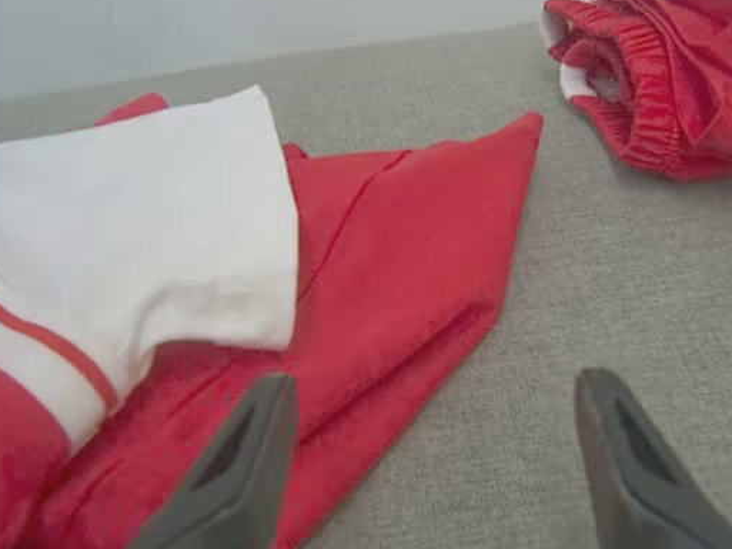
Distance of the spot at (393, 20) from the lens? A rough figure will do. 56 cm
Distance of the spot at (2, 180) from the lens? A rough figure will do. 22 cm
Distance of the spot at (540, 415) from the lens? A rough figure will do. 16 cm
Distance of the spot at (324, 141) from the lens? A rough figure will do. 29 cm
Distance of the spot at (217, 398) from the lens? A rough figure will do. 17 cm
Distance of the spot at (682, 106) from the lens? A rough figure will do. 21 cm
